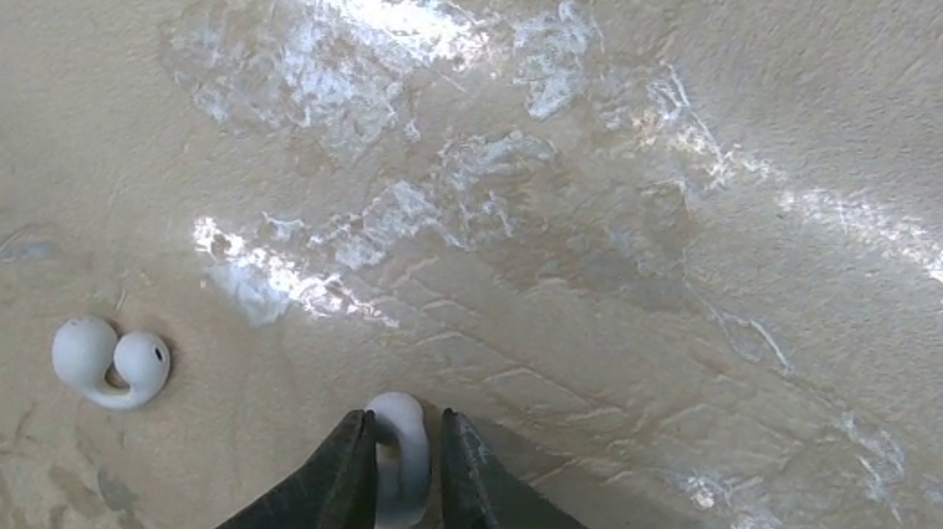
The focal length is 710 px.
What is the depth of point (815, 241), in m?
0.13
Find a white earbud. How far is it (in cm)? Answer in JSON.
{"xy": [85, 347], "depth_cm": 16.7}
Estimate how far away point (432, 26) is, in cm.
14.5
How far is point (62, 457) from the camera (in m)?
0.19
